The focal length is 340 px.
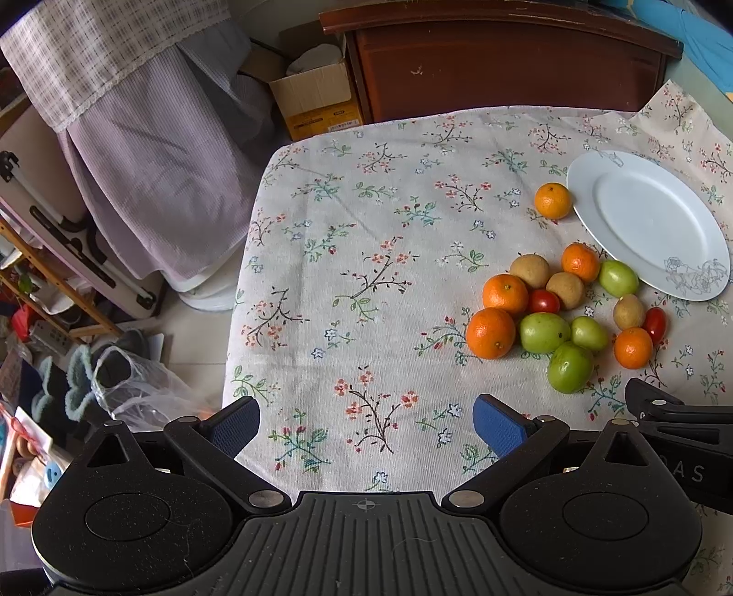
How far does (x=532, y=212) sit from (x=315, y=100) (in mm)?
391

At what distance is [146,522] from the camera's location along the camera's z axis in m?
0.045

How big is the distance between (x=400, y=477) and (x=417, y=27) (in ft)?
1.401

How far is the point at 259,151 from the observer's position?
1.690 feet

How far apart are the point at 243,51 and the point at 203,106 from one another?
0.518 ft

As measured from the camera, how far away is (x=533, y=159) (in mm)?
312

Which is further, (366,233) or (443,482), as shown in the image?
(366,233)

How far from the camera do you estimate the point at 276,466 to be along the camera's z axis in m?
0.196

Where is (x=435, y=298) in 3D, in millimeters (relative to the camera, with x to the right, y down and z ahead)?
(50, -13, 248)

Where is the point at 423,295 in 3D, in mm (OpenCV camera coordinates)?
(41, -16, 251)

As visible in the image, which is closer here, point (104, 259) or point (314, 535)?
point (314, 535)

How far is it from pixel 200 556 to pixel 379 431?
0.552 feet

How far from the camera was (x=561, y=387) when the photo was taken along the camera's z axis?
181mm

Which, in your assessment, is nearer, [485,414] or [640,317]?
[485,414]

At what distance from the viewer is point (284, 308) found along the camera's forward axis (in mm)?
262

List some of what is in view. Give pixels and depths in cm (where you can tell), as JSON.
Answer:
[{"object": "cardboard box", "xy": [316, 96], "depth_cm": 45.8}, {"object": "plate", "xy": [701, 220]}]

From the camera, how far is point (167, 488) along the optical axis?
0.186 feet

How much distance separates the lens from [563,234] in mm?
259
